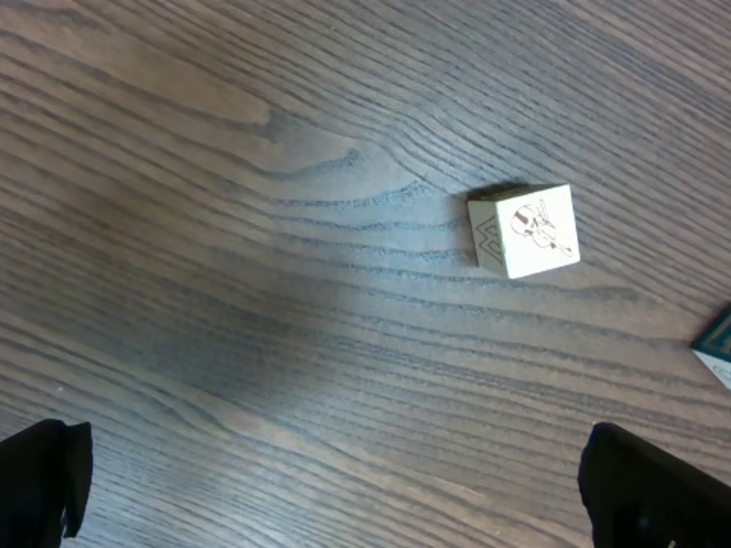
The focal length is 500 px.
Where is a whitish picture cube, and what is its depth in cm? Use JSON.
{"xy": [523, 219], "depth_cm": 18.8}
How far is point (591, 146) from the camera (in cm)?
21.7
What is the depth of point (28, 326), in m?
0.206
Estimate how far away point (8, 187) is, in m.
0.197
